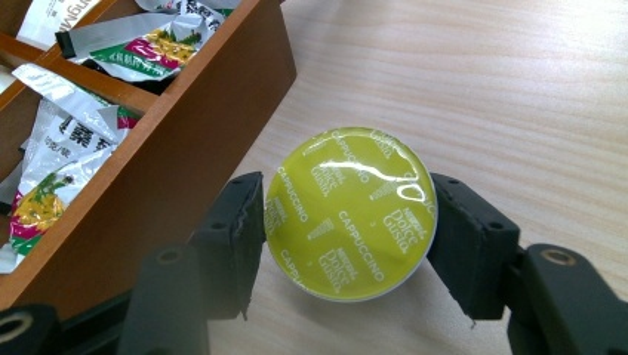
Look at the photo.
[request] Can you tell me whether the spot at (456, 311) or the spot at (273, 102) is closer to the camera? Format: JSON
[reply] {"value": "spot at (456, 311)"}
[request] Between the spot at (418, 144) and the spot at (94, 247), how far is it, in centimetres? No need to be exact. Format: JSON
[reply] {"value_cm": 13}
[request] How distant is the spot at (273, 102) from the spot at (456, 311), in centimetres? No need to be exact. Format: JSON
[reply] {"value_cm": 12}
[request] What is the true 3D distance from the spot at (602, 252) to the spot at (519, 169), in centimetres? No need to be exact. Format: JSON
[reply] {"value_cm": 4}
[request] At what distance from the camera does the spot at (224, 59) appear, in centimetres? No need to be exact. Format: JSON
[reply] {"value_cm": 12}
